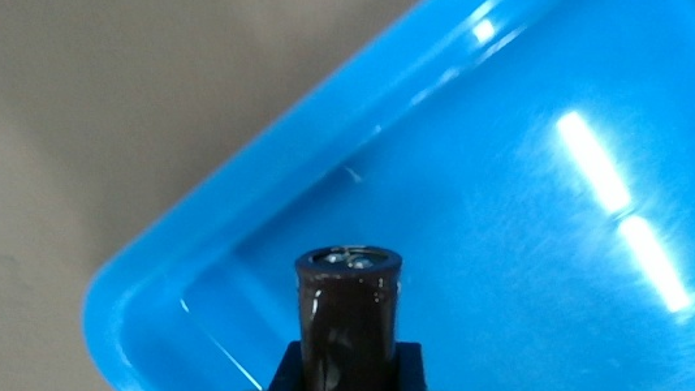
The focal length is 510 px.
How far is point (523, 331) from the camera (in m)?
0.194
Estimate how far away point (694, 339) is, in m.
0.192
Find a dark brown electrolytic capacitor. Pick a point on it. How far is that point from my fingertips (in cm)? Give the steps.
Where the fingertips would meet: at (353, 389), depth ~ 16.4 cm
Dark brown electrolytic capacitor: at (348, 283), depth ~ 12.8 cm
Forward = object depth - fingertip depth = 12.8 - 16.4 = -3.6 cm
Right of the fingertips ~ 0.1 cm
Down from the fingertips ~ -4.1 cm
Straight-line distance = sqrt(forward**2 + right**2 + down**2) = sqrt((-3.6)**2 + 0.1**2 + (-4.1)**2) = 5.5 cm
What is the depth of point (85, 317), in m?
0.173
